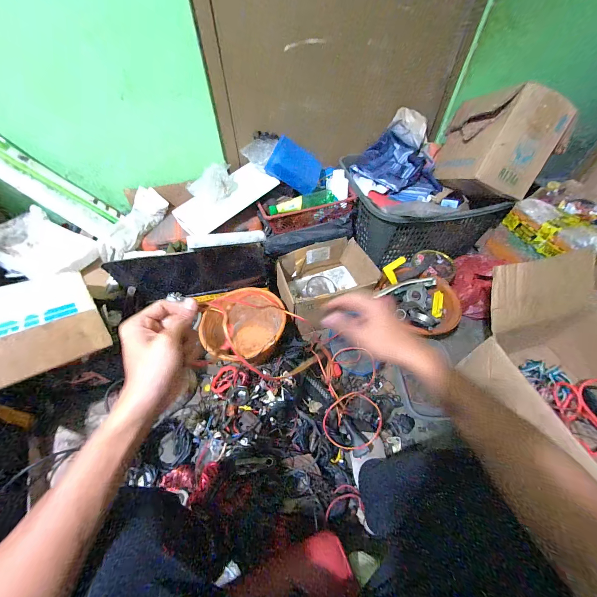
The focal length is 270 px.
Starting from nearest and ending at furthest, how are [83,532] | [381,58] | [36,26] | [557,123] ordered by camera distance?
[83,532] < [36,26] < [557,123] < [381,58]

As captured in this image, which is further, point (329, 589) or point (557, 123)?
point (557, 123)

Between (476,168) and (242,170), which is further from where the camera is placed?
(242,170)

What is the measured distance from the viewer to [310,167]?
0.887 metres

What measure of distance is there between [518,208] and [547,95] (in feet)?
0.978

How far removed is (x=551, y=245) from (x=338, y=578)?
974 millimetres

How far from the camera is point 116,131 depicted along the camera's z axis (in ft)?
2.632

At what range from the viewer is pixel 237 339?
93.8 centimetres

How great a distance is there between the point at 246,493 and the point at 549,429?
2.205ft

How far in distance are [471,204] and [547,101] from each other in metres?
0.299

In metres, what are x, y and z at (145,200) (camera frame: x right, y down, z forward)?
(-0.529, -0.340, 0.920)

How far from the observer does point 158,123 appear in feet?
2.648

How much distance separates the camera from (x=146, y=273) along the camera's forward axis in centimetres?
74.3

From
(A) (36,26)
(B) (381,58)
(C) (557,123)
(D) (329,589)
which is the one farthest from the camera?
(B) (381,58)

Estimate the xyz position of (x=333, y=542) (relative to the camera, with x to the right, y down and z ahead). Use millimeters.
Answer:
(64, 440, 480)

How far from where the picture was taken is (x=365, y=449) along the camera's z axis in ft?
2.198

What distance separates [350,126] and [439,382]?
3.359 ft

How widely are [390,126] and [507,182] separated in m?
0.442

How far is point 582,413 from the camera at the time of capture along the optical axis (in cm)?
71.5

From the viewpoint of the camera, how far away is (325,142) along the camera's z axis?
102.0 cm

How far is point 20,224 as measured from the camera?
31.72 inches

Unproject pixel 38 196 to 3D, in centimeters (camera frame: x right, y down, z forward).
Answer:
(-73.6, -28.7, 75.5)

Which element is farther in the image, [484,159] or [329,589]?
[484,159]
